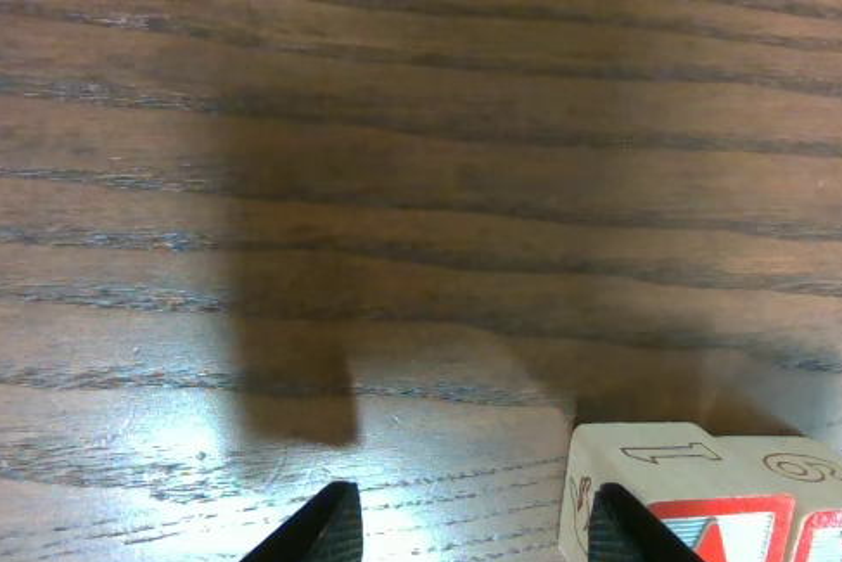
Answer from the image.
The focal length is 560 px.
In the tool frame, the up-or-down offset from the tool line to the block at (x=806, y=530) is 0.4 cm down.
